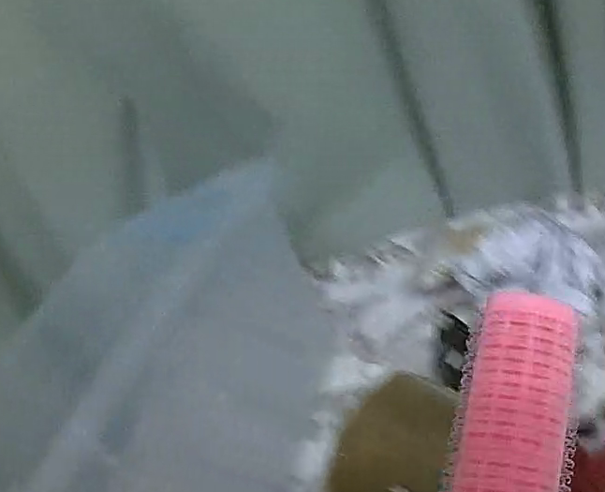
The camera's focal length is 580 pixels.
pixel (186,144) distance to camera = 21.9 inches
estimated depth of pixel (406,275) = 19.8 inches
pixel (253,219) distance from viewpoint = 14.6 inches
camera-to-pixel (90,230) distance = 22.4 inches
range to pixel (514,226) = 18.7 inches
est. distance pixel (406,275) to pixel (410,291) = 1.1 inches
